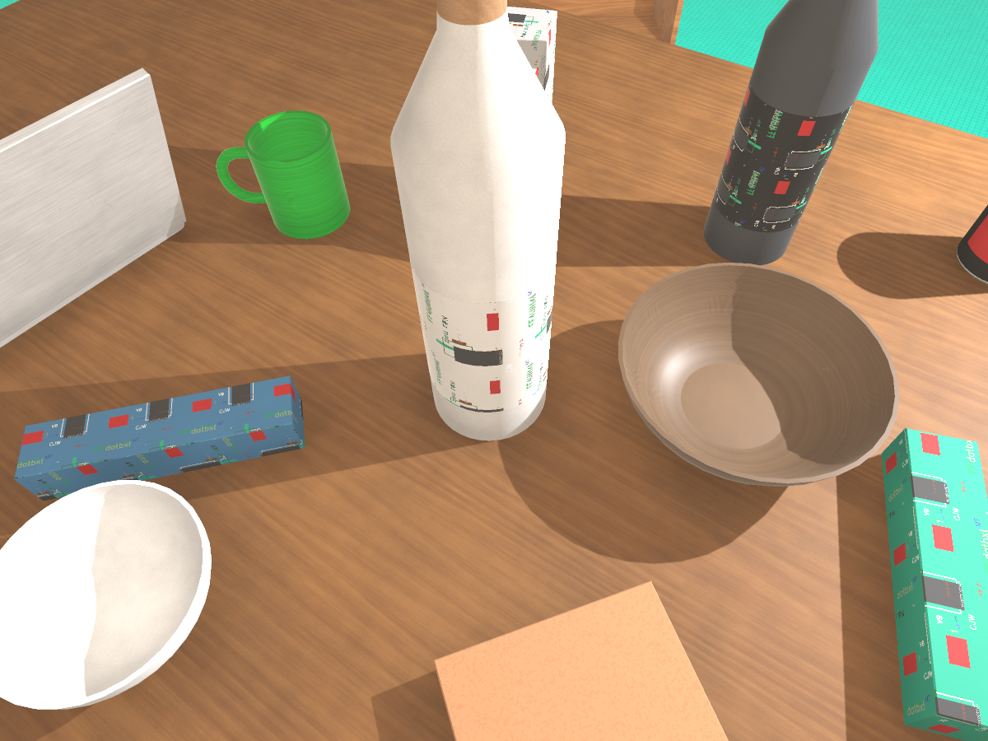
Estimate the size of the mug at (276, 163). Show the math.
Real size ≈ 10.8 cm
Opposite edges: (265, 118), (296, 237)
Size in the image = √((296 − 265)² + (237 − 118)²) = 123 px
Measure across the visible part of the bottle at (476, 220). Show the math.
Real size ≈ 8.2 cm
Opposite edges: (403, 220), (558, 220)
Size in the image = 558 − 403 = 155 px
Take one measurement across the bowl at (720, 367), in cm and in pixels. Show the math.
Real size ≈ 18.6 cm
Opposite edges: (618, 347), (898, 403)
Size in the image = √((898 − 618)² + (403 − 347)²) = 286 px
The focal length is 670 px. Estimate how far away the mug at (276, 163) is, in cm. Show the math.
Distance from the camera = focal length × real size / size in the image = 670 × 10.8 / 123 = 58.8 cm
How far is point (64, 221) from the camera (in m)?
0.509
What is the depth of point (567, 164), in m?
0.686
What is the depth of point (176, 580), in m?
0.437
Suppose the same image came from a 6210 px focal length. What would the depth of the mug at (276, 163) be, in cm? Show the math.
Distance from the camera = focal length × real size / size in the image = 6210 × 10.8 / 123 = 545.3 cm
